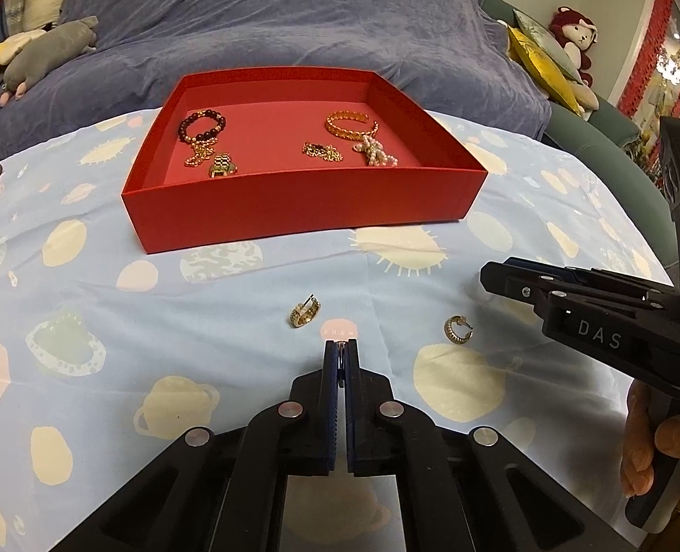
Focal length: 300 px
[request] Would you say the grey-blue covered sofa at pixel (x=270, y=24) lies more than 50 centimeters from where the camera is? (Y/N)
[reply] Y
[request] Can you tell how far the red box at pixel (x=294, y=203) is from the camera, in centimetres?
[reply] 17
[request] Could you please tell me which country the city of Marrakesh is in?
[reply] Morocco
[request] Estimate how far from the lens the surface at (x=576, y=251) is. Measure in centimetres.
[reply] 25
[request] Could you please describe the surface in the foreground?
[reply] A light blue cloth with planet-like patterns
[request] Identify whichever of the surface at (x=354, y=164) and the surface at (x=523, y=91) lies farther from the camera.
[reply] surface at (x=523, y=91)
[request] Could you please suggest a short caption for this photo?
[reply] Robot gripper sorting jewelry
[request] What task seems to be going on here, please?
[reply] Someone seems to be using grippers to put jewelry into a red box.
